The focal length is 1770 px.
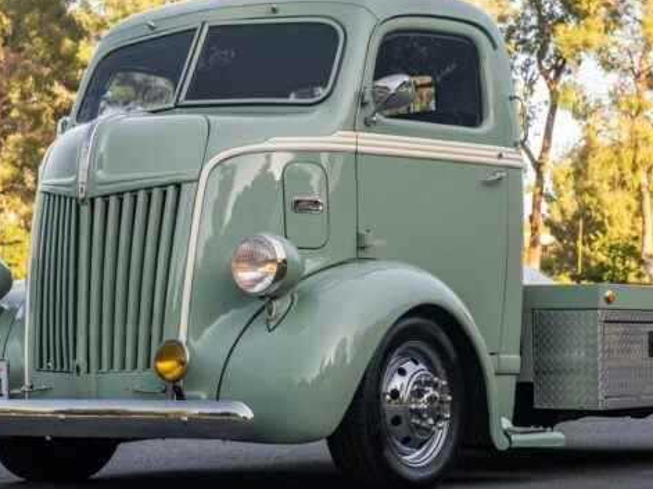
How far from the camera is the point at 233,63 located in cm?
942

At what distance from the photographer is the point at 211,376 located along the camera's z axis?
8229 mm

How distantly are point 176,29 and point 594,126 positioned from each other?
1633 inches

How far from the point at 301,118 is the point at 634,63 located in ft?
140

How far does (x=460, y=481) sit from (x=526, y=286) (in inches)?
46.5

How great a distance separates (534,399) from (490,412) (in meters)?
0.86

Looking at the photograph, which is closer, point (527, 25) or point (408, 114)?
point (408, 114)

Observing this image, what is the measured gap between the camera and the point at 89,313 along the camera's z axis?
875 cm

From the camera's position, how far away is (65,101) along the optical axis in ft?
208

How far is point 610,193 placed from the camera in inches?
2151

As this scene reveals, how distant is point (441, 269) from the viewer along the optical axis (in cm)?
932

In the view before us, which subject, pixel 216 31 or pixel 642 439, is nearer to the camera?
pixel 216 31

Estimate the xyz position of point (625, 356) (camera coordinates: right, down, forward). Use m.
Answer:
(1.70, 0.64, 10.04)

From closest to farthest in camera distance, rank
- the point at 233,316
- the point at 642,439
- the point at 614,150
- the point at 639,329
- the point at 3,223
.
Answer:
the point at 233,316 → the point at 639,329 → the point at 642,439 → the point at 614,150 → the point at 3,223

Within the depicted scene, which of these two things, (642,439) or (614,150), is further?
(614,150)

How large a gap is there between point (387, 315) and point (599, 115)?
4299 cm

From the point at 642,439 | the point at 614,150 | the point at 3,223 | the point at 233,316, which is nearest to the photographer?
the point at 233,316

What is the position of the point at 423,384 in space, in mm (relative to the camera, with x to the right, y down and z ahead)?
(477, 689, 8719)

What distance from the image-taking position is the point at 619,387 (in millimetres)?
9946

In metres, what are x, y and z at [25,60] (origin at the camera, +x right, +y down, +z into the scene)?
(-11.11, -6.82, 65.95)

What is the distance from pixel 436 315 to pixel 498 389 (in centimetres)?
73

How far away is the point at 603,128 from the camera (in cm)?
5056

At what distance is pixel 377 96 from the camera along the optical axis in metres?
9.10
